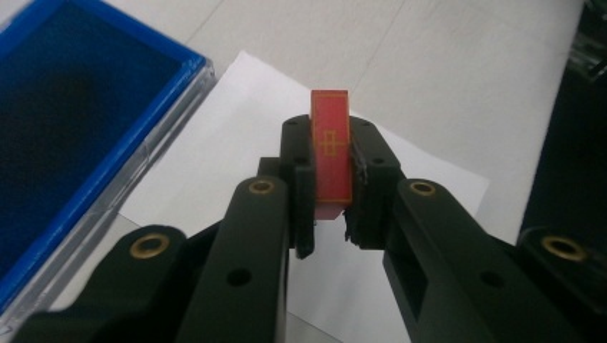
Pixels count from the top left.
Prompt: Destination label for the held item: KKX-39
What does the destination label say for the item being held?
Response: KKX-39

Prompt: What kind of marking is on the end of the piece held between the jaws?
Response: A gold or yellow character-like symbol

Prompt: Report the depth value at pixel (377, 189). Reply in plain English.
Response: Pixel (377, 189) sits 3.3 in from the camera.

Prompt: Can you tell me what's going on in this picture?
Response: A black gripper holds a small red block above a sheet of white paper, with a blue-framed ink pad in a clear case off to the left.

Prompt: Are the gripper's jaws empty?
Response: No, they're holding something

